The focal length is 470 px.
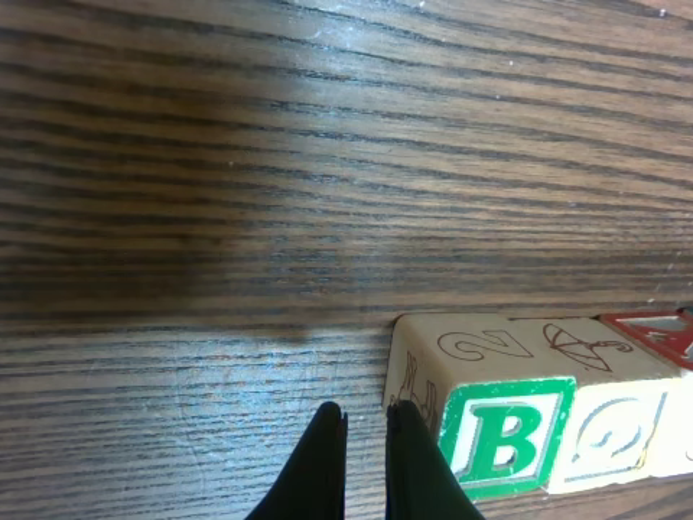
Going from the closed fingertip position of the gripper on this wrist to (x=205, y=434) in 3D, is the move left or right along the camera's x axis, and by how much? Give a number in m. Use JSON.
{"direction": "left", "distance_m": 0.036}

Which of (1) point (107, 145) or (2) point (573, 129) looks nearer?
(1) point (107, 145)

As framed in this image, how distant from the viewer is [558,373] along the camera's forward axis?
0.10 meters

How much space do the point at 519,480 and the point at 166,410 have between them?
81mm

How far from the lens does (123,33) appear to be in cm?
8.2

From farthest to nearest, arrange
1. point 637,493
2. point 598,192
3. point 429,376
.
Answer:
1. point 637,493
2. point 598,192
3. point 429,376

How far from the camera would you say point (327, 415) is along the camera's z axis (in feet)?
0.28

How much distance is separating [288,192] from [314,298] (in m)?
0.03

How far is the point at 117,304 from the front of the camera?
9.8cm

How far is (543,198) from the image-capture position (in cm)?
11.3

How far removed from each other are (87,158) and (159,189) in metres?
0.01

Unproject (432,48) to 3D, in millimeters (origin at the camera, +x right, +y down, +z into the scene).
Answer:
(17, -43, 95)

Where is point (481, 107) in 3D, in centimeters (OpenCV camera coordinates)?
(2.9, -3.3, 10.1)

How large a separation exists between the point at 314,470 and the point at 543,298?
8.3cm

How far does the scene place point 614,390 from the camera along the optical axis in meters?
0.10

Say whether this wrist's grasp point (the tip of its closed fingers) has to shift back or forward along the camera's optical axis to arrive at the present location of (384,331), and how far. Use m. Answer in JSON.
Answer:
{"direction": "forward", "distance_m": 0.020}

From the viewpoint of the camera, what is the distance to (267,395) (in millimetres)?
114

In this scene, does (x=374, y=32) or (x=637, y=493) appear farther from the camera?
(x=637, y=493)

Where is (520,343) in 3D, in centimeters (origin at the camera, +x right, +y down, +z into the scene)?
(4.0, 1.9, 10.6)

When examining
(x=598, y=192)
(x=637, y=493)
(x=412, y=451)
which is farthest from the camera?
(x=637, y=493)

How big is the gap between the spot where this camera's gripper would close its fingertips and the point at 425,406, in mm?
15

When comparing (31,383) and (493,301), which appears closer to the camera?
(31,383)

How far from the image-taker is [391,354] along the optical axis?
0.379 ft

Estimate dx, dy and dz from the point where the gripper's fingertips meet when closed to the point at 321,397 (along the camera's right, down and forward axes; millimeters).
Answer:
(-8, 1, 22)

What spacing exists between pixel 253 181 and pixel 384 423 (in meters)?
0.07

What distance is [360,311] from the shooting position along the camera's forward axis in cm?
11.2
